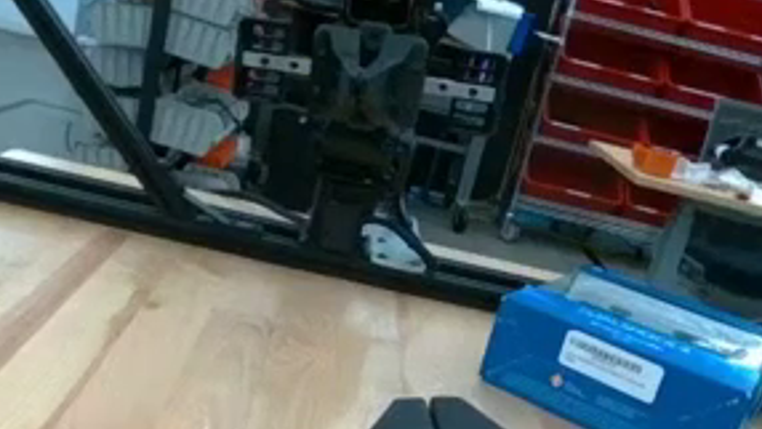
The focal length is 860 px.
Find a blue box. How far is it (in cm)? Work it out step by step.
Pixel: (622, 355)
Opposite edges: (504, 299), (753, 414)
Size in the image = sqrt((753 - 504)**2 + (414 - 299)**2) = 274 px
Physical size ~ 16.7 cm
Depth = focal length * physical size / size in the image = 860 * 16.7 / 274 = 52.4 cm
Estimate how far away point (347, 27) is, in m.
0.558
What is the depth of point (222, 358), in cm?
54.2
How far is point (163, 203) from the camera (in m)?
0.730
